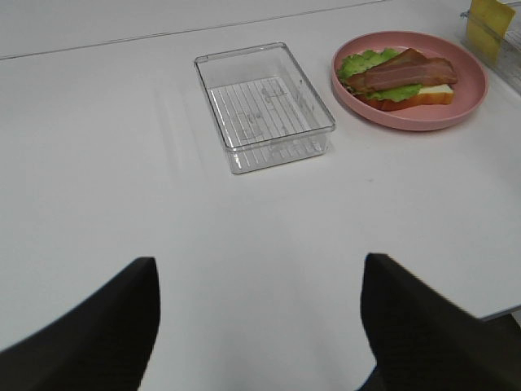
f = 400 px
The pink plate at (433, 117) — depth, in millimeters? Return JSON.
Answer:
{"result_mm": 535}
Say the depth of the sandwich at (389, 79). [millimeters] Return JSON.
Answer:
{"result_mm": 538}
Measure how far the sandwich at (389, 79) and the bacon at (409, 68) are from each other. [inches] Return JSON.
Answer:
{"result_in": 1.4}
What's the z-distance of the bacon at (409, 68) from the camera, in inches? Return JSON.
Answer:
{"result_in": 21.5}
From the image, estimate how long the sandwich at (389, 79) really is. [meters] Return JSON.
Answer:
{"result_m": 0.159}
